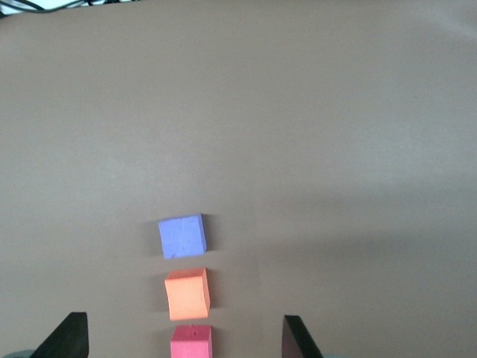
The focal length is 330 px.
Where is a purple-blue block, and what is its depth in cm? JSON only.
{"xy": [182, 234], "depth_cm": 50.0}
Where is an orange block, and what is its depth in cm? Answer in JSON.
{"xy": [188, 290], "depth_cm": 50.6}
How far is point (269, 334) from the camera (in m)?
0.56
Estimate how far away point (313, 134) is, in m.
0.53
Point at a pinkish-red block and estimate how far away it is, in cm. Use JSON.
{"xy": [191, 341], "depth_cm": 51.4}
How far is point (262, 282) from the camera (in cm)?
55.3
